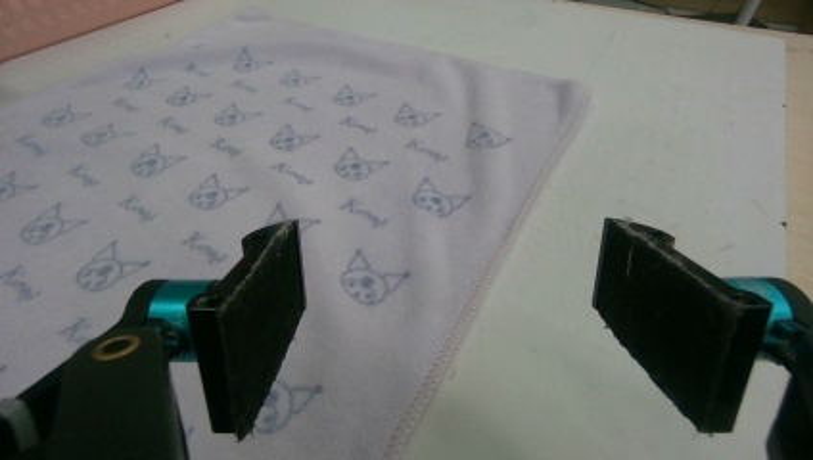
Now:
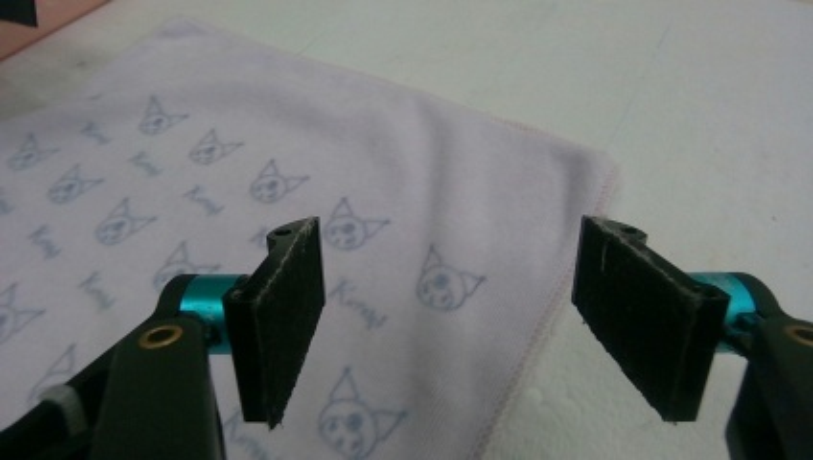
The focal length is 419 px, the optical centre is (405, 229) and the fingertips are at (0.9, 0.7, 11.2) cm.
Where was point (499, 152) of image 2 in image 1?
[510, 83]
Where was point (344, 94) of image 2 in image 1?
[394, 52]
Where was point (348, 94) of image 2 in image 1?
[397, 52]
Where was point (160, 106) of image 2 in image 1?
[249, 55]
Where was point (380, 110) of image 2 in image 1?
[423, 61]
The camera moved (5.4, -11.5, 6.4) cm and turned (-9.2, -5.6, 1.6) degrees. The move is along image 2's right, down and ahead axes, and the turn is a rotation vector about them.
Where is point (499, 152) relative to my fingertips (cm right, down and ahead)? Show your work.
Same point in image 1: (510, 83)
Lens distortion: small
Without the rotation = (510, 83) rotated by (9.2, 5.6, -1.6) degrees = (559, -8)
Shift in y = -8 − 152 = -160 px
Pixels from centre = -8 − 229 = -237 px
Depth = (focal length × move down − pixels from centre × move ahead) / shift = (419 × (-11.5) − (-237) × 6.4) / (-160) = (-4818.5 − (-1516.8)) / (-160) = -3301.7 / (-160) = 20.6 cm
Right of the camera = (x − centre x) × depth / focal length = (499 − 405) × 20.6 / 419 = 4.6 cm
Down from the camera = (y − centre y) × depth / focal length = (152 − 229) × 20.6 / 419 = -3.8 cm
From the fingertips = (right, down, depth) − fingertips = (4.6, -3.8, 20.6) − (0.9, 0.7, 11.2) = (3.7, -4.5, 9.4) cm
Would closing now pinch that exact spot? no
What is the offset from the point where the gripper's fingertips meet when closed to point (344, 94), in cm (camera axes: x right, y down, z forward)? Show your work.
Same point in image 1: (394, 52)
Lens distortion: small
Without the rotation = (394, 52) rotated by (9.2, 5.6, -1.6) degrees = (430, -34)
Shift in y = -34 − 94 = -128 px
Pixels from centre = -34 − 229 = -263 px
Depth = (focal length × move down − pixels from centre × move ahead) / shift = (419 × (-11.5) − (-263) × 6.4) / (-128) = (-4818.5 − (-1683.2)) / (-128) = -3135.3 / (-128) = 24.5 cm
Right of the camera = (x − centre x) × depth / focal length = (344 − 405) × 24.5 / 419 = -3.6 cm
Down from the camera = (y − centre y) × depth / focal length = (94 − 229) × 24.5 / 419 = -7.9 cm
From the fingertips = (right, down, depth) − fingertips = (-3.6, -7.9, 24.5) − (0.9, 0.7, 11.2) = (-4.5, -8.6, 13.3) cm
Would closing now pinch that exact spot? no
